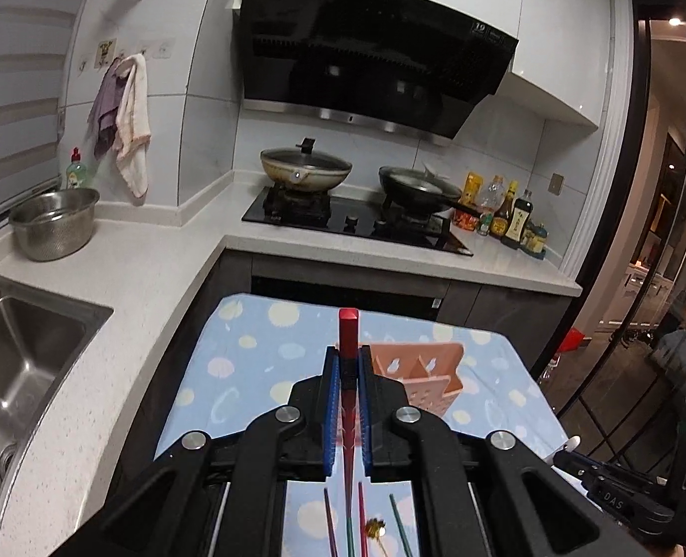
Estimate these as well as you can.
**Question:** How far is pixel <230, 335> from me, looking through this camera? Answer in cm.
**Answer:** 52.7 centimetres.

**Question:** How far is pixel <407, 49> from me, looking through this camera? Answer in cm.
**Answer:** 76.2 centimetres.

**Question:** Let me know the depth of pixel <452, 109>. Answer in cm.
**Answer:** 103.5 centimetres.

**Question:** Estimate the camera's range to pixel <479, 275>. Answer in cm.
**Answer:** 89.4 centimetres.

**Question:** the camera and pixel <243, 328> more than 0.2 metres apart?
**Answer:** Yep.

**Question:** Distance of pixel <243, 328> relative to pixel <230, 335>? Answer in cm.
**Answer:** 3.0 centimetres.

